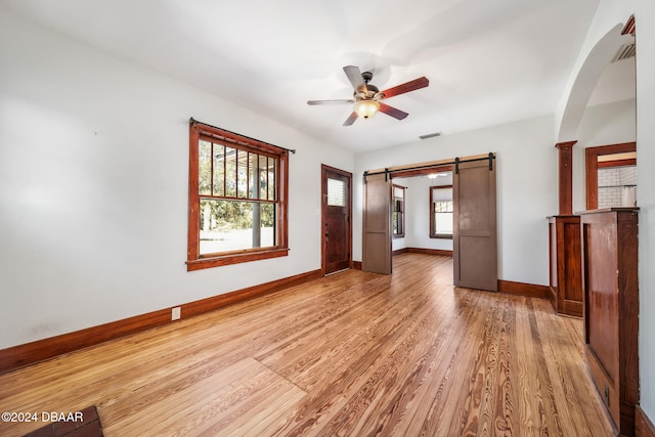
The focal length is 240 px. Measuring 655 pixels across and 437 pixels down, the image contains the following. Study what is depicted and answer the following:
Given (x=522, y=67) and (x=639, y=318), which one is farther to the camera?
(x=522, y=67)

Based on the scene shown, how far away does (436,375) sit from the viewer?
1.78m

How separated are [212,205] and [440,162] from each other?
3919 millimetres

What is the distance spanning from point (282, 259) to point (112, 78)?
2.99 m

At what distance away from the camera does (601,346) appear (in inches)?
60.7

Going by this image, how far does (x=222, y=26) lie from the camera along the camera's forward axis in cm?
203

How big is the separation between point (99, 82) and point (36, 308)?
6.76 feet

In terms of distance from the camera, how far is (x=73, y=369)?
6.12 feet

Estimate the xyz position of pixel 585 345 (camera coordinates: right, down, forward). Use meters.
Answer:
(2.00, 0.98, 1.86)

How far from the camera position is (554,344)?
222cm

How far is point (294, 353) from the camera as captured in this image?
2.07 metres

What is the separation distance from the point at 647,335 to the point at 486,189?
3219 millimetres

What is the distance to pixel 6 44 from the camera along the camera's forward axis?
6.14 feet

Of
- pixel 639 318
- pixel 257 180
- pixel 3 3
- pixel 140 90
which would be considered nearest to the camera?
pixel 639 318

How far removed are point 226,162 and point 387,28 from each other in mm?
2451

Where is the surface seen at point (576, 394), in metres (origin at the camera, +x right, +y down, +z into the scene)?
(1.64, 1.16, 1.58)

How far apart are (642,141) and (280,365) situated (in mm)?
2593

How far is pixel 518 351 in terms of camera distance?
2096 mm

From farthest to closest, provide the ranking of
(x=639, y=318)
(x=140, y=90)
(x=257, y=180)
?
1. (x=257, y=180)
2. (x=140, y=90)
3. (x=639, y=318)

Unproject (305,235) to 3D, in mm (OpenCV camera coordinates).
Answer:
(-409, 324, 4480)

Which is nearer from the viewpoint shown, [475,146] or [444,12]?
[444,12]

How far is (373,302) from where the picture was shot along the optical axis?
335 cm

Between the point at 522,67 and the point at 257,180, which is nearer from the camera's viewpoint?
the point at 522,67
